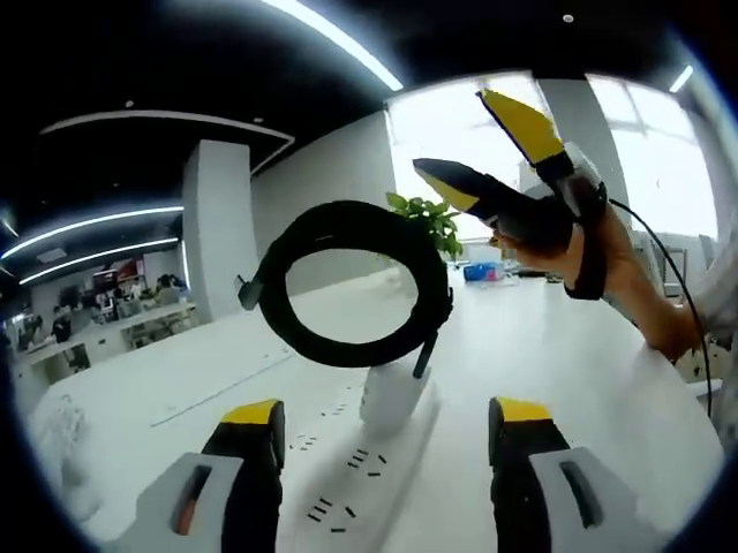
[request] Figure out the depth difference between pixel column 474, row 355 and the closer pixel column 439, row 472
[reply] roughly 7 inches
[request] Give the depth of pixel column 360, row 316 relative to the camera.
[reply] roughly 23 inches
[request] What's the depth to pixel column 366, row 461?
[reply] roughly 6 inches
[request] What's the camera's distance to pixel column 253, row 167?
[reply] roughly 116 inches
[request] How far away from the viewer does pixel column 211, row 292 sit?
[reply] roughly 84 inches
